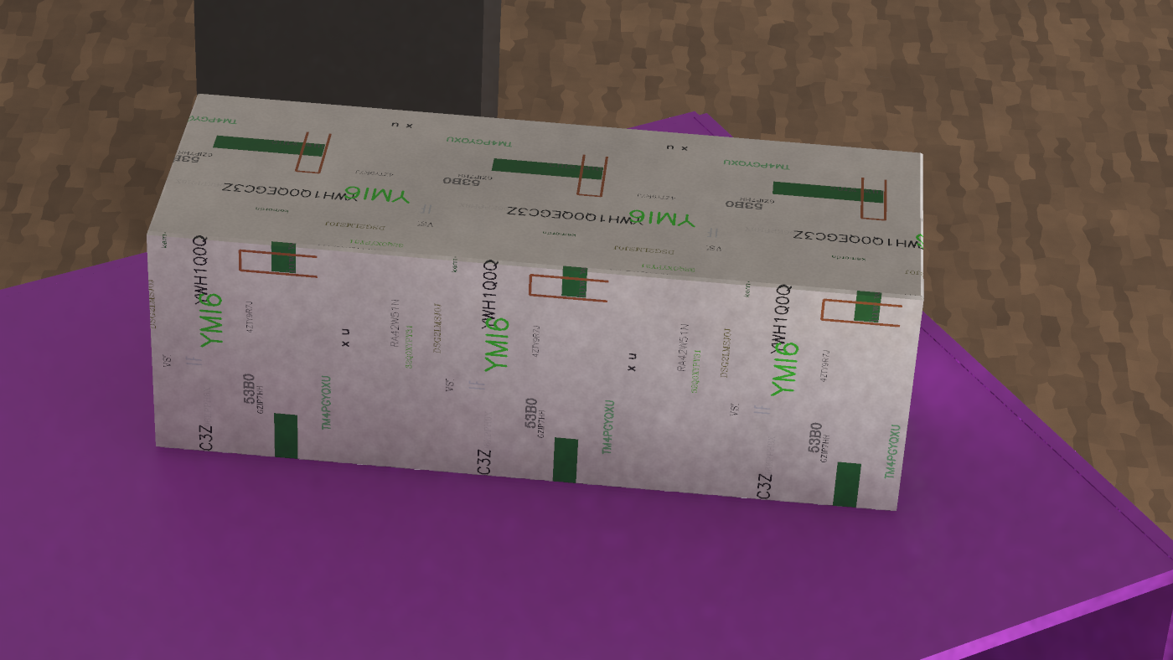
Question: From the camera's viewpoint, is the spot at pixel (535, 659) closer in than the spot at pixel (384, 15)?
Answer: yep

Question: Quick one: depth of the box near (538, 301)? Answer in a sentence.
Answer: The distance between the lens and the box near (538, 301) is 33.2 in.

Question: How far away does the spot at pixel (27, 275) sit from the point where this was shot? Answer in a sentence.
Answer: The estimated depth of the spot at pixel (27, 275) from the camera is 109.4 in.

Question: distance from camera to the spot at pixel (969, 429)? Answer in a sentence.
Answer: Measured from the camera, the spot at pixel (969, 429) is 35.7 in away.

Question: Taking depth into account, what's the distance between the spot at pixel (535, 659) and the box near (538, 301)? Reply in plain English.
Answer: Straight-line distance, the spot at pixel (535, 659) to the box near (538, 301): 3.8 in.

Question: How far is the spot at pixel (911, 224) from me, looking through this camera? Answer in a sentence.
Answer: From the lens, the spot at pixel (911, 224) is about 33.9 in away.

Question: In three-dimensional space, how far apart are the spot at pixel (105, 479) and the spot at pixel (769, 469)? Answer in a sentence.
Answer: The real-world distance between the spot at pixel (105, 479) and the spot at pixel (769, 469) is approximately 7.3 in.

